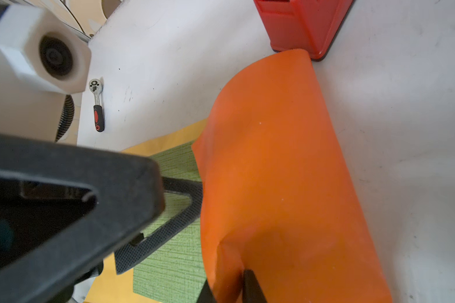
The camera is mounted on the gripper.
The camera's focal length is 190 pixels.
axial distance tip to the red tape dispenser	12.0 centimetres
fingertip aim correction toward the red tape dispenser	right by 5.8 centimetres and up by 11.4 centimetres
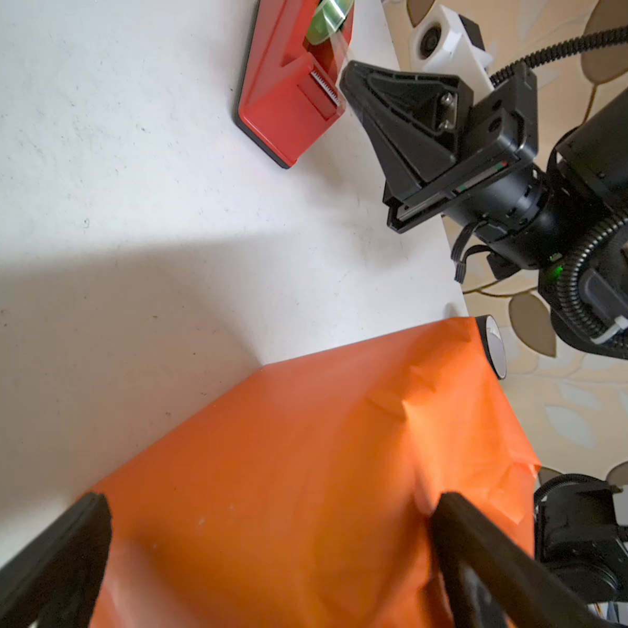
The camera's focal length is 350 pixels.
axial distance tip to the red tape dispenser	21.9 centimetres
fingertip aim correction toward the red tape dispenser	right by 1.5 centimetres and up by 9.9 centimetres
